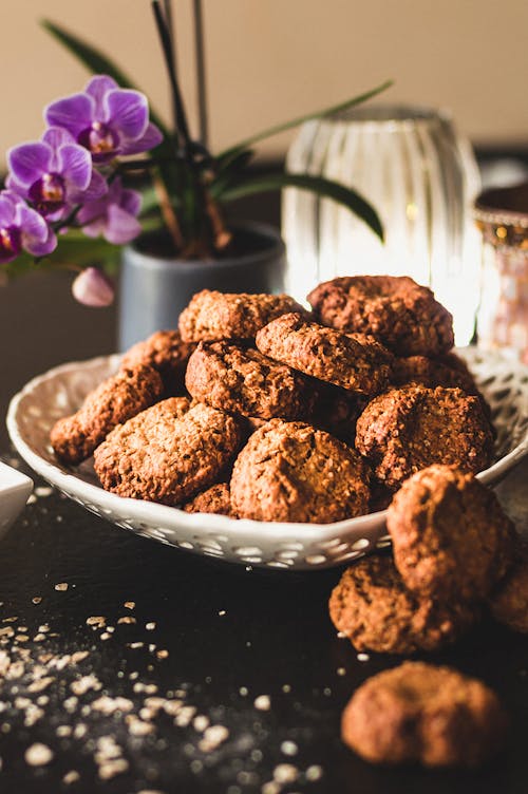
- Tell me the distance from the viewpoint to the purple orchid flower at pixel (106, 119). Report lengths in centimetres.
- about 77.8 cm
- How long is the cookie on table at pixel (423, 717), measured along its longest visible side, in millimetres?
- about 64 mm
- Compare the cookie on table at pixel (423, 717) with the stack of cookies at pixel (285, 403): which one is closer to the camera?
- the cookie on table
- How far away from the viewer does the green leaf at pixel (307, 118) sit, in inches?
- about 35.9 in
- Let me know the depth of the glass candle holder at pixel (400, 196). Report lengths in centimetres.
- about 101.2 cm
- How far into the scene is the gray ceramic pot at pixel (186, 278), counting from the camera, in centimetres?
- about 89.5 cm
